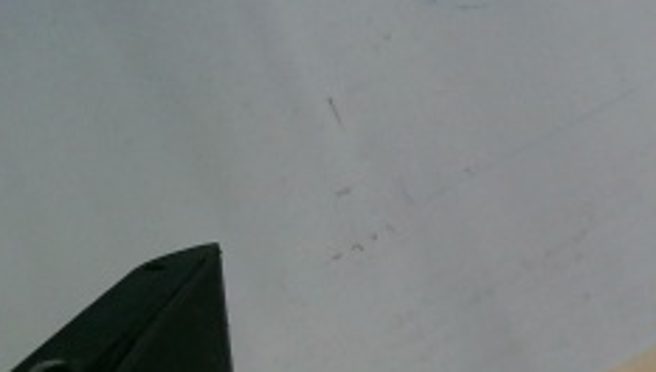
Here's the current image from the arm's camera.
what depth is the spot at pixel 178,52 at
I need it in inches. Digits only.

12.4

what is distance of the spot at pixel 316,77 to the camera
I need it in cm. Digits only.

30.9

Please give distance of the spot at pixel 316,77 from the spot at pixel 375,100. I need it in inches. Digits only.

1.2

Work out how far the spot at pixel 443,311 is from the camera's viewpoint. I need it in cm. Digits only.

29.7

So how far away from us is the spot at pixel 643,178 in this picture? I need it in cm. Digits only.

29.6

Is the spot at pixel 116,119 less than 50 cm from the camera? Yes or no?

yes

